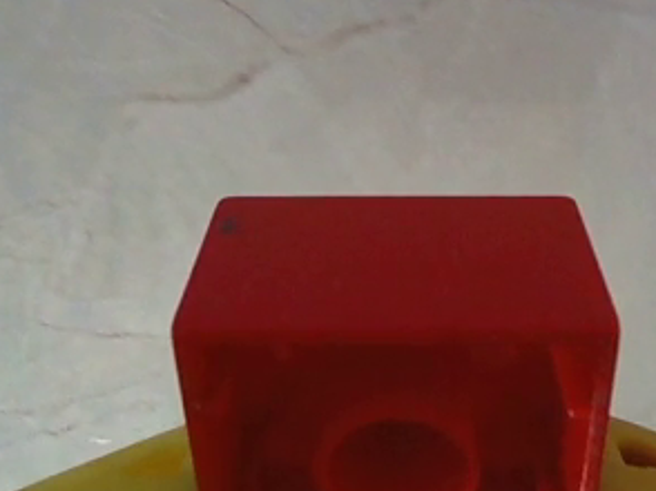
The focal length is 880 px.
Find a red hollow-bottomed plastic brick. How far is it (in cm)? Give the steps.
Position in the image: (393, 358)
Edges: (190, 434), (603, 434)
Span in the image = 603 − 190 = 413 px
Physical span ≈ 3.2 cm
Distance = focal length × physical span / span in the image = 880 × 3.2 / 413 = 6.8 cm
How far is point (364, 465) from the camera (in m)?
0.072
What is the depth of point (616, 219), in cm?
16.4
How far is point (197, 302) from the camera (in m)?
0.067
